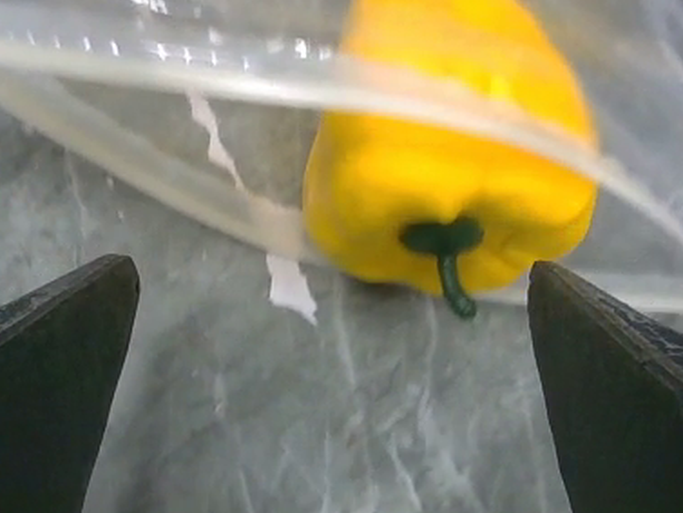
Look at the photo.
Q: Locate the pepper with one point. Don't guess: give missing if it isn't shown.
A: (450, 145)
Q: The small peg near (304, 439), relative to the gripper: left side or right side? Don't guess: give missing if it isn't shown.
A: missing
